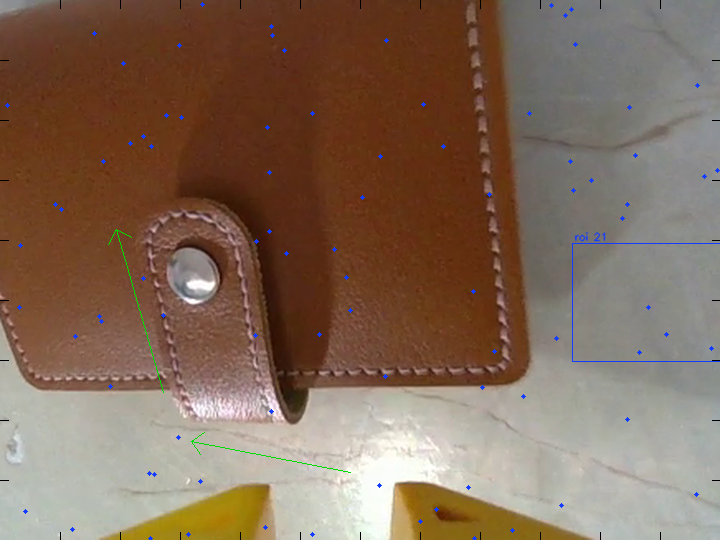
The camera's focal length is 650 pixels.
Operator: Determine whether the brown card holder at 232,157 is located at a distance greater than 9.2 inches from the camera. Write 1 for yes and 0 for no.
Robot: 0
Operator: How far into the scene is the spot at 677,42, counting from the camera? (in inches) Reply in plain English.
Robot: The camera is 4.1 inches from the spot at 677,42.
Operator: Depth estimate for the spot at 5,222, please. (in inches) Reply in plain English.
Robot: Estimated at 4.6 inches.
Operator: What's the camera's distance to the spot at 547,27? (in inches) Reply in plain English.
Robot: The depth is 4.2 inches.
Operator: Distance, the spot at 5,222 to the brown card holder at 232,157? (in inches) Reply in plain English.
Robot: About 1.9 inches, straight-line.
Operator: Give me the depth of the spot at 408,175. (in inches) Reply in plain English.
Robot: That's 3.8 inches.
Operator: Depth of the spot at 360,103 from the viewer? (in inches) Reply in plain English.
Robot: 3.8 inches from the camera.
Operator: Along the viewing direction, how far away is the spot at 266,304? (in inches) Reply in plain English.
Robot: Estimated at 4.3 inches.
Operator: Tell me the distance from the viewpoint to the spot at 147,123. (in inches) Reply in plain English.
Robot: The spot at 147,123 sits about 4.1 inches away.
